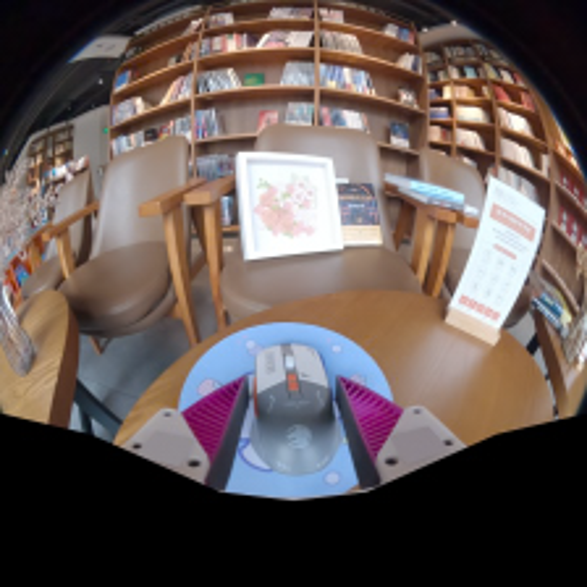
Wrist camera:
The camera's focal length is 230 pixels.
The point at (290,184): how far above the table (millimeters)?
79 millimeters
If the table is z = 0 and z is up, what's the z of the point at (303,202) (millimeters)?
29 millimeters
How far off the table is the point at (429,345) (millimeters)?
0 millimeters
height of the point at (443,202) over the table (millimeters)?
117 millimeters
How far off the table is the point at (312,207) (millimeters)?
16 millimeters
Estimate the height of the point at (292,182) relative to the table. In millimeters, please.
85 millimeters
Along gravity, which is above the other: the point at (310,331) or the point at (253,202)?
the point at (253,202)
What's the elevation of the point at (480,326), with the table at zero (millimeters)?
16 millimeters
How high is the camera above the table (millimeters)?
196 millimeters
